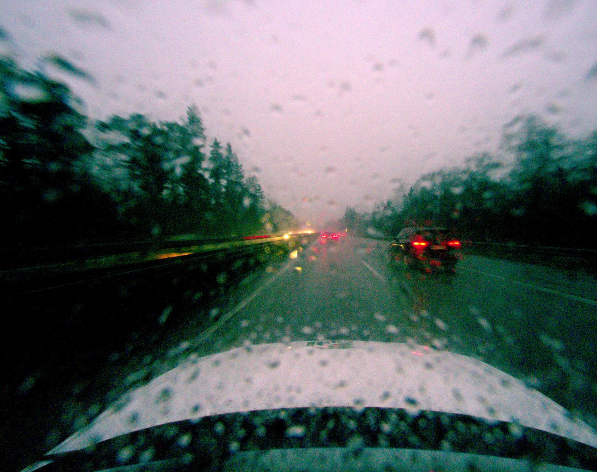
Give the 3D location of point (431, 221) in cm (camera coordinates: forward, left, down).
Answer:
(889, -429, -47)

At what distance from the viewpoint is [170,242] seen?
7.41 meters

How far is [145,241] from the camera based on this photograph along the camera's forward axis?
6.58 metres

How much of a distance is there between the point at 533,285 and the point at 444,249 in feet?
8.16

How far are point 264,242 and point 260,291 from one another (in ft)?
37.0

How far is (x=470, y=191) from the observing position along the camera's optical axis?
8.59 metres

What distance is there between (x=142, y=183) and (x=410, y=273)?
51840 millimetres

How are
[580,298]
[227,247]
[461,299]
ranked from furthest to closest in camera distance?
[227,247] → [461,299] → [580,298]

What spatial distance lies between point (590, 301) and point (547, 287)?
4.27 feet

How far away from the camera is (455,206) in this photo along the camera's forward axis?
28.6ft

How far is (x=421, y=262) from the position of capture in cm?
898

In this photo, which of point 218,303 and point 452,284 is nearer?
point 218,303

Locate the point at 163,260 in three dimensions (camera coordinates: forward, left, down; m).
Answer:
(7.59, 3.33, 0.59)

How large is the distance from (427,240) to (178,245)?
24.2 ft

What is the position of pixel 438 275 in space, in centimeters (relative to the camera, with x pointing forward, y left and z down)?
(878, -444, 122)

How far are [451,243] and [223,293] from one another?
22.8 feet

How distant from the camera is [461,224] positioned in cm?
868

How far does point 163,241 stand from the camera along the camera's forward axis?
7.19 m

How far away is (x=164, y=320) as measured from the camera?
512cm

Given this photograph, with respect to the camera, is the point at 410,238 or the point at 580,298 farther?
the point at 410,238

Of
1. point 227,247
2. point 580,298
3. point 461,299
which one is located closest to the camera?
point 580,298

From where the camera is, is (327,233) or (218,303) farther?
(327,233)

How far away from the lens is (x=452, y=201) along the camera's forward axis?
28.8 feet
